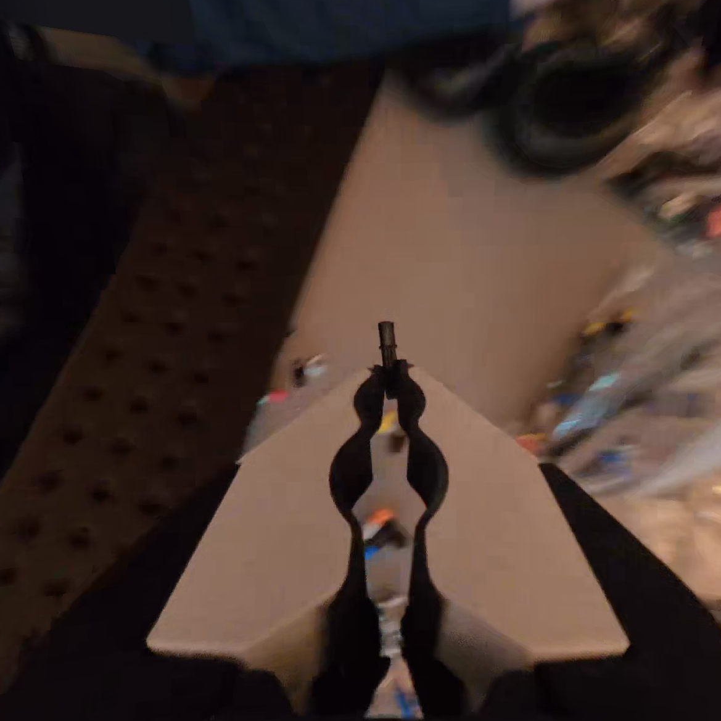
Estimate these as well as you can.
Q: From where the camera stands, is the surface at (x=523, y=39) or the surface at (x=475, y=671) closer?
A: the surface at (x=475, y=671)
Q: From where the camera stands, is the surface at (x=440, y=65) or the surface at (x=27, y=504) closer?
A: the surface at (x=27, y=504)
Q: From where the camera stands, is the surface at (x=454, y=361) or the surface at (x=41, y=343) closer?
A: the surface at (x=454, y=361)
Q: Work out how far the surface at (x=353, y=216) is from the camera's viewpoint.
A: 32.1 centimeters
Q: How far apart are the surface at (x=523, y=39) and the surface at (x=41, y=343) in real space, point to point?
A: 36.4 centimeters
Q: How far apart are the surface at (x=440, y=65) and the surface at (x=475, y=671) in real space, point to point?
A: 33.9 centimeters
